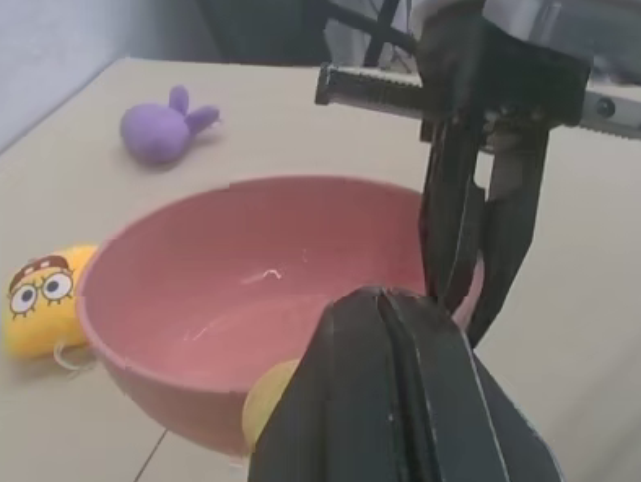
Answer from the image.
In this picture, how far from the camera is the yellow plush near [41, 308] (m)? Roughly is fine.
0.42 m
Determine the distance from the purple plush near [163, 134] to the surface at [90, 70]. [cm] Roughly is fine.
29 cm
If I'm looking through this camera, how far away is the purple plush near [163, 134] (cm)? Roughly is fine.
63 cm
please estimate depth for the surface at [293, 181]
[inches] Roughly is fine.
11 in
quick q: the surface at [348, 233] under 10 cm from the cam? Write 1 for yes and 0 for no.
0
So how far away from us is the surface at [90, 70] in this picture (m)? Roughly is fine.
0.85 m
